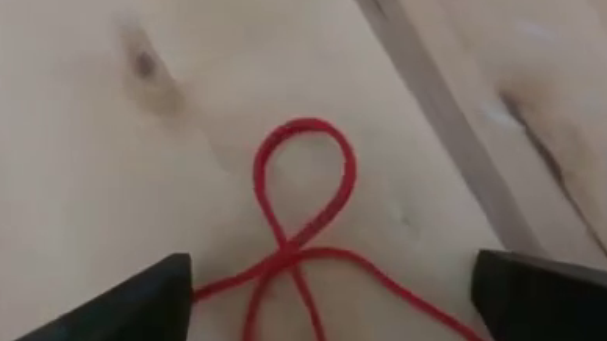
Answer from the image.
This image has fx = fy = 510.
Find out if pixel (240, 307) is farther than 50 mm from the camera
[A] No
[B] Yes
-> B
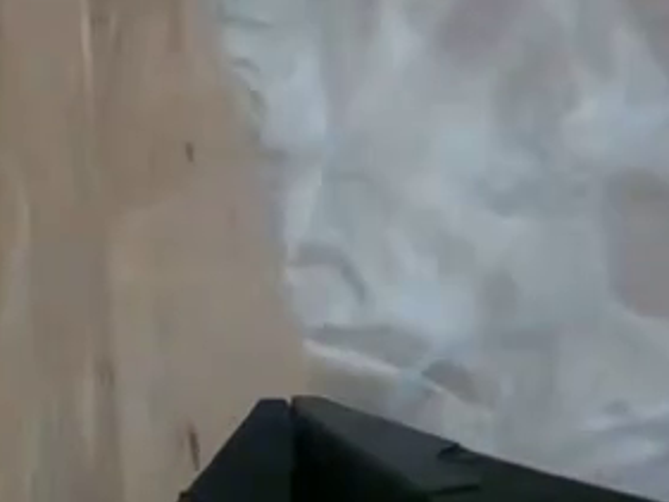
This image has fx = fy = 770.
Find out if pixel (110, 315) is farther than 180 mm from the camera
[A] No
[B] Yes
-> A
